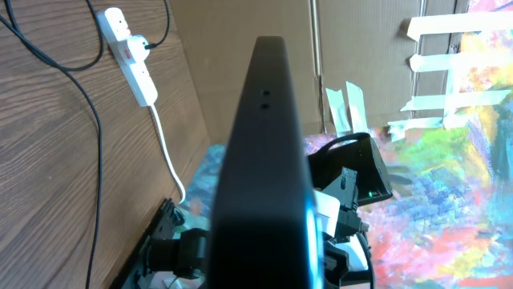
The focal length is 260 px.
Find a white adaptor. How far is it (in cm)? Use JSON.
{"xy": [127, 44], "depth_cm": 51.3}
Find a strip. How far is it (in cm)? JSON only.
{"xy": [479, 21], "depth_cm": 74.9}
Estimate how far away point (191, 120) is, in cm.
87.8
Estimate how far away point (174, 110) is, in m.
0.765
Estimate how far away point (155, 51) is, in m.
0.700
